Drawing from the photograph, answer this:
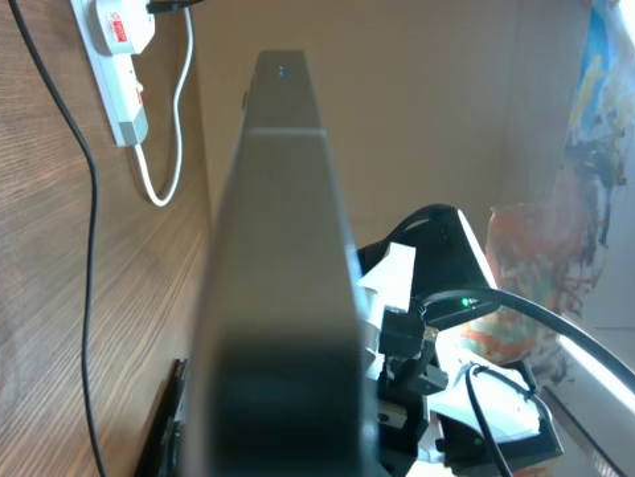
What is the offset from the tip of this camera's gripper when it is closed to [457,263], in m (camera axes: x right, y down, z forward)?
(0.083, -0.021, 0.143)

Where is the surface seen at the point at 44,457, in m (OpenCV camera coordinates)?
(-0.202, 0.162, 0.297)

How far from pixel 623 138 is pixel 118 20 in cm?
270.4

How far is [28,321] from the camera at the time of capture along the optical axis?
0.283 meters

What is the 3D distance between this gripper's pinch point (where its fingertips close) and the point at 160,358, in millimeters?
541

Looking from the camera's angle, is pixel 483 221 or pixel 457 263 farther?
pixel 483 221

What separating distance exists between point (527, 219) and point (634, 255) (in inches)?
26.37

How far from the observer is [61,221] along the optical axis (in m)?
0.330

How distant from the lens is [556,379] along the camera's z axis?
296.9cm

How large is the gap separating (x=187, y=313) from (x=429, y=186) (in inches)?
22.60

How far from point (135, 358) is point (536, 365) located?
300.4 centimetres

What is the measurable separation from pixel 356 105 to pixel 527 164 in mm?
395

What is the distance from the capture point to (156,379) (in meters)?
0.555

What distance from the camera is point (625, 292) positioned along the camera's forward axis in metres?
2.677

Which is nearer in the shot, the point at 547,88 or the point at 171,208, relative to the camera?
the point at 171,208

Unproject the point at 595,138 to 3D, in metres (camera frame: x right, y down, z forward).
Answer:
(1.460, -0.527, 2.375)

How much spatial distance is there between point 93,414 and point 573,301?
9.605ft

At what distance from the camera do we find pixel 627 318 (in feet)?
8.896

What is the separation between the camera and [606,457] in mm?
2488

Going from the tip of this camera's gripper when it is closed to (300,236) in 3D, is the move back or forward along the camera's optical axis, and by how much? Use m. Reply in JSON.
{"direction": "back", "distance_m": 0.041}

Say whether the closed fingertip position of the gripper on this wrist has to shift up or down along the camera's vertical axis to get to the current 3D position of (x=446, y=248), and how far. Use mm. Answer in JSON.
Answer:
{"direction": "up", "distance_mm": 28}

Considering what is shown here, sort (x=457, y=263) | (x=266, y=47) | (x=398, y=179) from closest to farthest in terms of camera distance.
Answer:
(x=457, y=263)
(x=266, y=47)
(x=398, y=179)

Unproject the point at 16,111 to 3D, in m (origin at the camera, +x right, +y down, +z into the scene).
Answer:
(-0.208, -0.087, 0.277)

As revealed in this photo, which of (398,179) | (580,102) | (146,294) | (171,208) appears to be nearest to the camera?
(146,294)

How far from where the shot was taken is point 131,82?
425mm

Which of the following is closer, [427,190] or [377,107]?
[377,107]

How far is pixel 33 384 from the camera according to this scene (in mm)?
287
